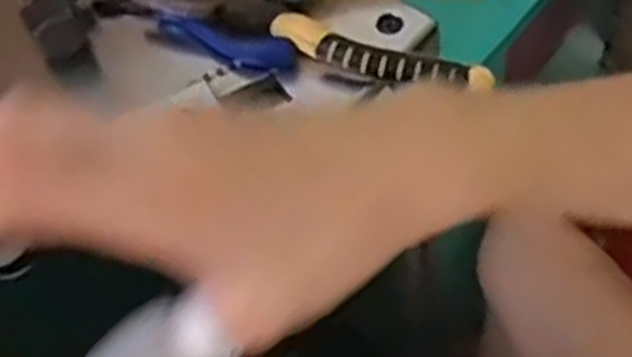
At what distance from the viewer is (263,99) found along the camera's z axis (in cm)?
51.9

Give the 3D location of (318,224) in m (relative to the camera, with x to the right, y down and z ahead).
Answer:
(0.001, 0.014, 0.290)

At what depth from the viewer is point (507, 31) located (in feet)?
2.087

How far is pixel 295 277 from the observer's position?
0.958 ft

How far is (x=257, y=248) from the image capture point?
0.949ft

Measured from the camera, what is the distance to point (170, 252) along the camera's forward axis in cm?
28.5

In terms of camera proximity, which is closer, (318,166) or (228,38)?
(318,166)

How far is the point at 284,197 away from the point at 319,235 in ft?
0.052

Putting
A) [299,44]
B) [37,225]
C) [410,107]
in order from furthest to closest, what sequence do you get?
[299,44] > [410,107] > [37,225]

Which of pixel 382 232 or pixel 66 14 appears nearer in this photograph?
pixel 382 232

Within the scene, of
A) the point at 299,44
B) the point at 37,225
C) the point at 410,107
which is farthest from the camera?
the point at 299,44

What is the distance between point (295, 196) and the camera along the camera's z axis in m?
0.289

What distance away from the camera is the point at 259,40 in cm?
51.7

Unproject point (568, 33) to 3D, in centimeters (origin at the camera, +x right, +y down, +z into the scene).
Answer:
(23.7, -13.7, 89.0)

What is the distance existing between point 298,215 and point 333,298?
0.096 feet

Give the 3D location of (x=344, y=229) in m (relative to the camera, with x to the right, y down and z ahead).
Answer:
(0.009, 0.016, 0.291)

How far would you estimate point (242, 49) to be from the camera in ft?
1.713

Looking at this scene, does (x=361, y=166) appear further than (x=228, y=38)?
No

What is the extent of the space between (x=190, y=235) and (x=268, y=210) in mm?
24

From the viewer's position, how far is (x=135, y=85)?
56.6 centimetres

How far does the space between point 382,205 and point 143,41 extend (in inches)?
12.33

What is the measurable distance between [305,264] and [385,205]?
30mm

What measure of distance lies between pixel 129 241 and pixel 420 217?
0.087m
